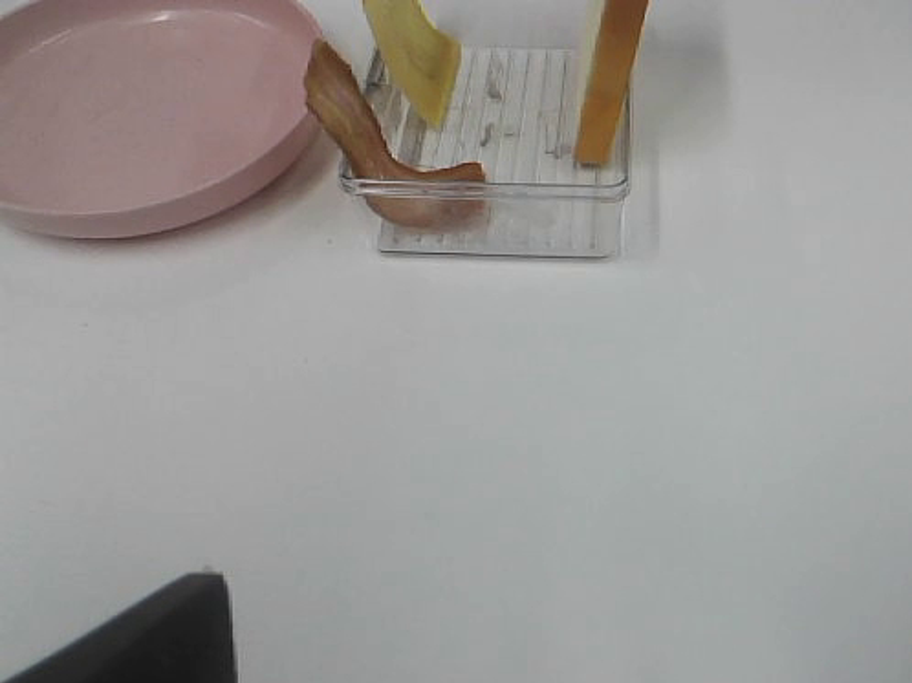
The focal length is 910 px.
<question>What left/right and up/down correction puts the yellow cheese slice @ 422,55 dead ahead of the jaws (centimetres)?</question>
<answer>8.0 cm left; 7.2 cm up</answer>
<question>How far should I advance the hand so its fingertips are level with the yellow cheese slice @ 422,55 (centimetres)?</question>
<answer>43.4 cm</answer>
